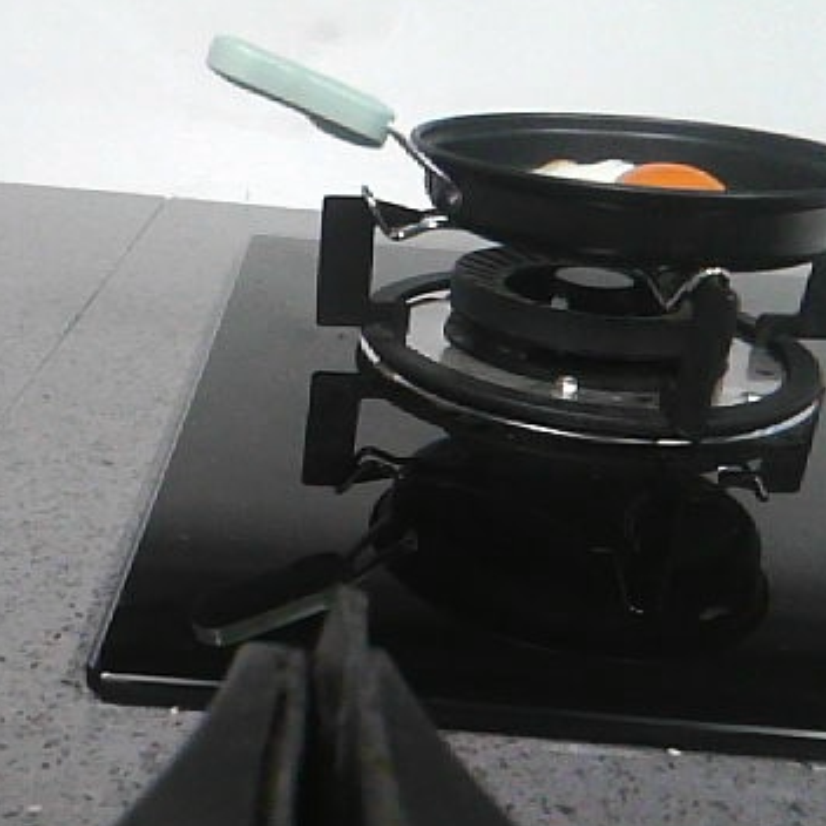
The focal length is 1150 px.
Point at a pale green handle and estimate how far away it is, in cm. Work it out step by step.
Pixel: (242, 62)
Edge pixels: (211, 47), (388, 130)
Apparent span = √((388 − 211)² + (130 − 47)²) = 195 px
Actual span ≈ 6.2 cm
Distance = focal length × actual span / apparent span = 1150 × 6.2 / 195 = 36.6 cm
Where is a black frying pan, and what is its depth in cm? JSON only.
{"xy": [784, 207], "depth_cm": 35.2}
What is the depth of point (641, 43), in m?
0.676
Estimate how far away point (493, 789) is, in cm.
23.2
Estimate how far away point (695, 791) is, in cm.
23.7
